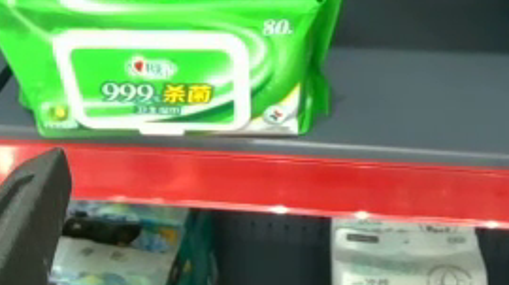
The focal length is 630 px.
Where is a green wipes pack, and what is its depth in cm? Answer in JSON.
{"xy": [157, 48], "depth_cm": 35.0}
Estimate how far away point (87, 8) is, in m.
0.342
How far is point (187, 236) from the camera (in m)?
0.636
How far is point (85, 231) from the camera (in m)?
0.617
